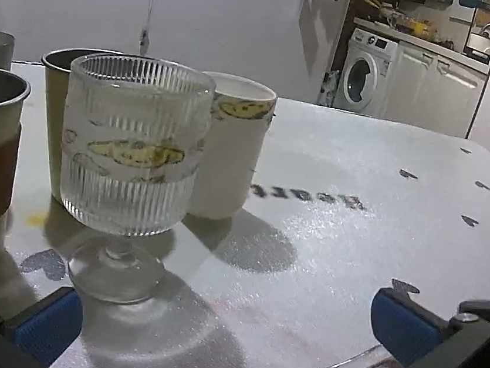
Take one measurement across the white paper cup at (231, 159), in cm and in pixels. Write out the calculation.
Actual size ≈ 10.6 cm
Edge pixels: (223, 218), (243, 77)
Size in the image = √((243 - 223)² + (218 - 77)²) = 142 px
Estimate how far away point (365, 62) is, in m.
2.914
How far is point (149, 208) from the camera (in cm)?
19.8
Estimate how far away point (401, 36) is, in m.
2.553
